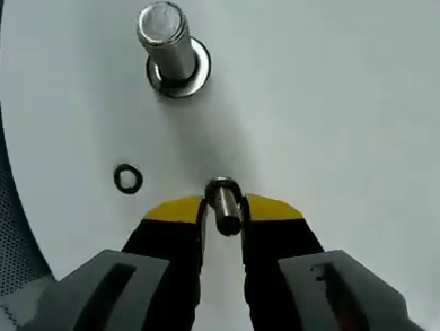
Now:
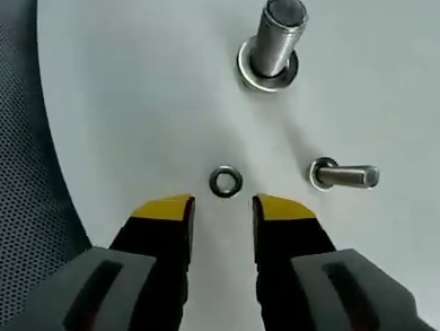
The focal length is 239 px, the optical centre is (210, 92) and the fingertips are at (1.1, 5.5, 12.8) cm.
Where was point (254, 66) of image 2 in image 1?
[161, 73]
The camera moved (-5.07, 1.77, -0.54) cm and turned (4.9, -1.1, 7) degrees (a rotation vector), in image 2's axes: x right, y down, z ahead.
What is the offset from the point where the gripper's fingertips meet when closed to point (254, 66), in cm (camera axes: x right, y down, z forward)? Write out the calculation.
Match in image 1: (161, 73)
Lens distortion: small
Without the rotation = (161, 73) rotated by (-4.9, 1.1, -7) degrees = (165, 99)
Disparity in x = 165 - 254 = -89 px
Pixels from centre = 165 - 210 = -45 px
Depth = (focal length * move right - pixels from centre * move ahead) / disparity = (239 * (-5.07) - (-45) * (-0.54)) / (-89) = (-1211.73 - 24.3) / (-89) = -1236.03 / (-89) = 13.9 cm
Right of the camera = (x - centre x) * depth / focal length = (254 - 210) * 13.9 / 239 = 2.6 cm
Down from the camera = (y - centre y) * depth / focal length = (66 - 92) * 13.9 / 239 = -1.5 cm
Offset = (right, down, depth) - fingertips = (2.6, -1.5, 13.9) - (1.1, 5.5, 12.8) = (1.5, -7.0, 1.1) cm
If I closed now, would that point be between the fingertips? no
